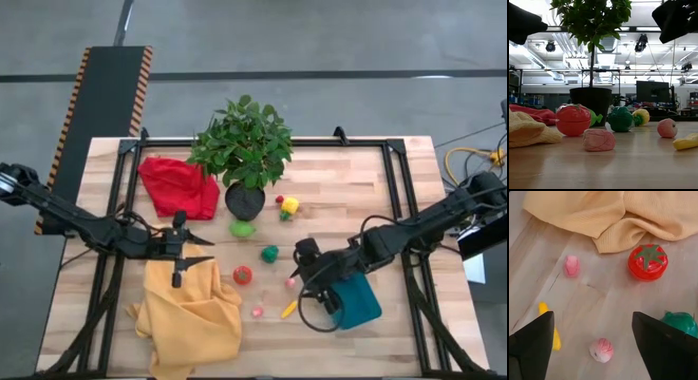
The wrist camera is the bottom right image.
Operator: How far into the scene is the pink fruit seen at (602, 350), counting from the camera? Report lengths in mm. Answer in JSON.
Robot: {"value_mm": 211}
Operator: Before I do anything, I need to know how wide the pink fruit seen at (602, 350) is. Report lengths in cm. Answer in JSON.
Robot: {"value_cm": 2.9}
